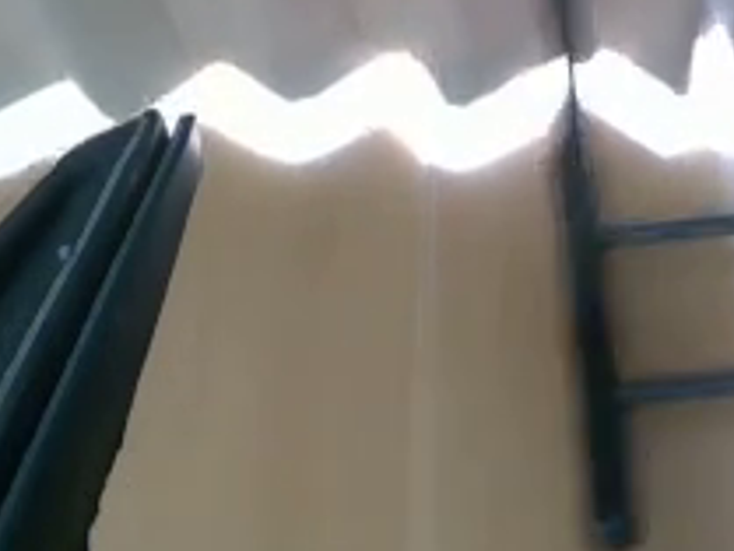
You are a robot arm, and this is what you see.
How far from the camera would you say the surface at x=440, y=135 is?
1.120 metres
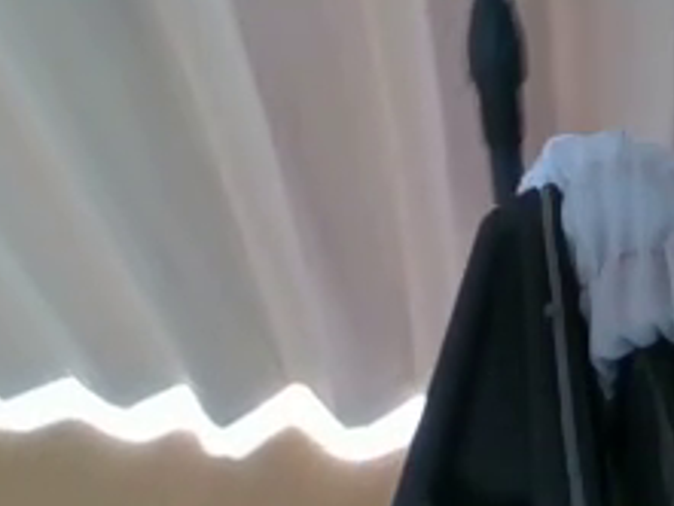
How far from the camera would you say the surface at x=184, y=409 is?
1.423 metres
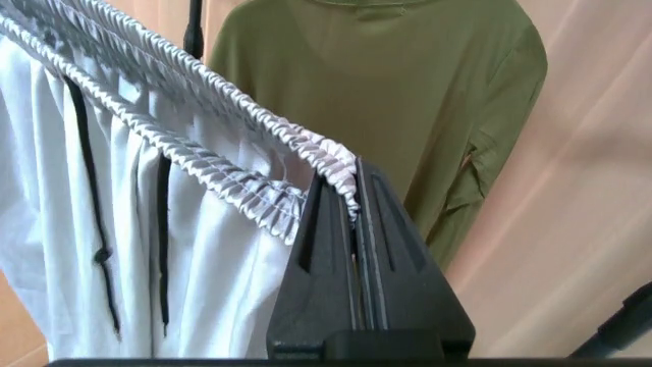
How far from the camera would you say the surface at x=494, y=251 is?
0.679 metres
